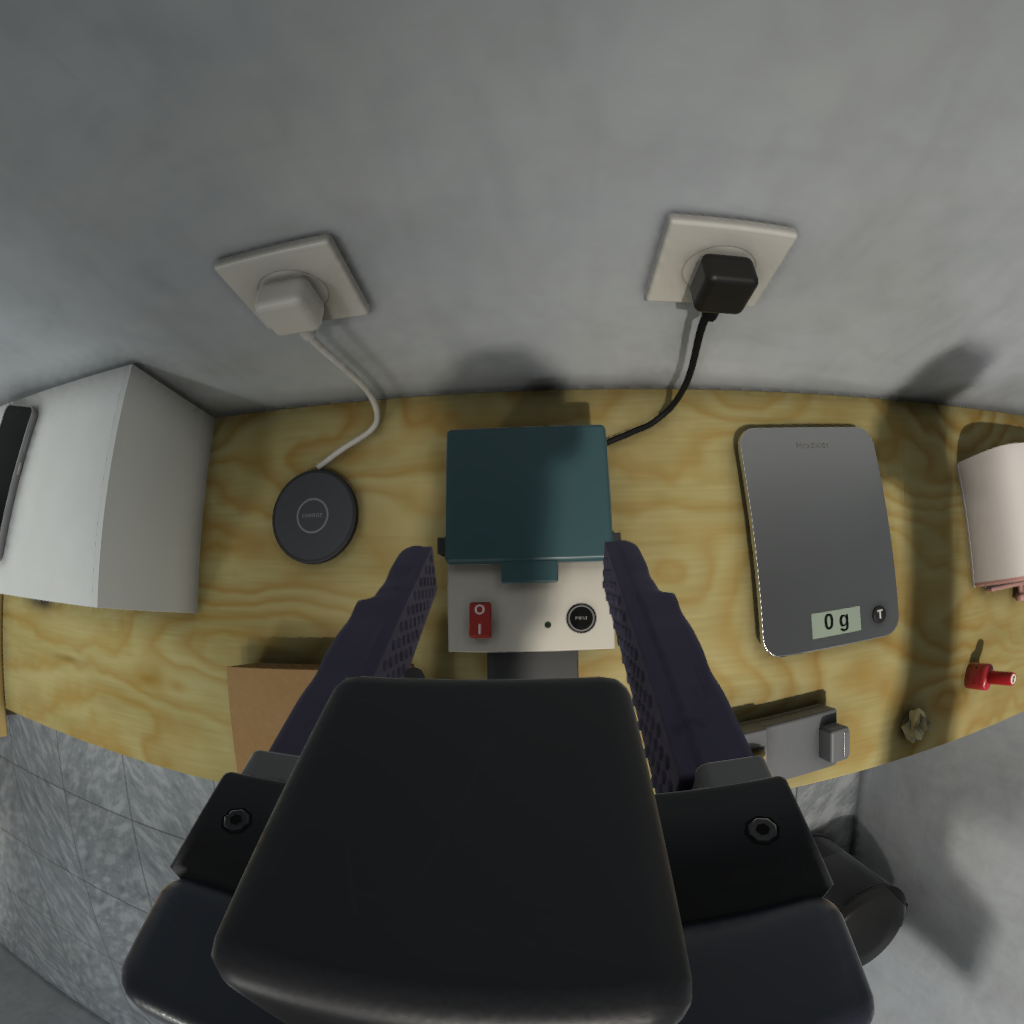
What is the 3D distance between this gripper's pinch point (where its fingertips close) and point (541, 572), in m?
0.180

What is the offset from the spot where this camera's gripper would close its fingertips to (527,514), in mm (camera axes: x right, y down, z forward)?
(9, -17, 186)

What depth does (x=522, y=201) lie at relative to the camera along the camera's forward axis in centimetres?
23.7

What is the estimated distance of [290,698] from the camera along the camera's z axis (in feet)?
1.252

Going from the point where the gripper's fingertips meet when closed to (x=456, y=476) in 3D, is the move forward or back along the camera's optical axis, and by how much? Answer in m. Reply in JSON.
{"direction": "forward", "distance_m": 0.194}

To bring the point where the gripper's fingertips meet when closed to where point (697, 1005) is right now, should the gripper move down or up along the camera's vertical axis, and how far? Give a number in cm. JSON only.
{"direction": "down", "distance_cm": 2.7}

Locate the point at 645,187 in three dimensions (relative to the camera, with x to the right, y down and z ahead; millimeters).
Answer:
(72, -174, 223)

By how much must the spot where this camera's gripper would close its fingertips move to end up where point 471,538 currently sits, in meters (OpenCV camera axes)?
(-0.031, 0.000, 0.185)

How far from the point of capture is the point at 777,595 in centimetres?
40.9

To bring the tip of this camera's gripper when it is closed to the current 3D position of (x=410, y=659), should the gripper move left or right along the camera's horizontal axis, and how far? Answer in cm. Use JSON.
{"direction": "left", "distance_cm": 3.0}

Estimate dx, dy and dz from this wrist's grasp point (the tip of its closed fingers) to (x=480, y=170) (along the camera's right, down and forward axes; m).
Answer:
(-0.018, -0.193, 0.046)

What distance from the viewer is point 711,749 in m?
0.073

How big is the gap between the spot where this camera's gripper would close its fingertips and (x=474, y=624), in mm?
191

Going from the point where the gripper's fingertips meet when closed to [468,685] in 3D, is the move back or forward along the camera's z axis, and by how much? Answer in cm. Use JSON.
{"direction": "back", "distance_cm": 12.0}

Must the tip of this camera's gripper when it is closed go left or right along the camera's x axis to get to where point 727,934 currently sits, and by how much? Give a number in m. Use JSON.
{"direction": "right", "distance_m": 0.020}

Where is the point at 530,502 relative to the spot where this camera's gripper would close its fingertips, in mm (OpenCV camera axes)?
(11, -25, 187)

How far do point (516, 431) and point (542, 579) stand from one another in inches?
4.34

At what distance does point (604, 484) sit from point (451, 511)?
11.2 centimetres

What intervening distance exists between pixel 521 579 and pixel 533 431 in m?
0.109

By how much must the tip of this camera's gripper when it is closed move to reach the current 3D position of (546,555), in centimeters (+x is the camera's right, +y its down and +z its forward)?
(2.2, 1.2, 17.9)
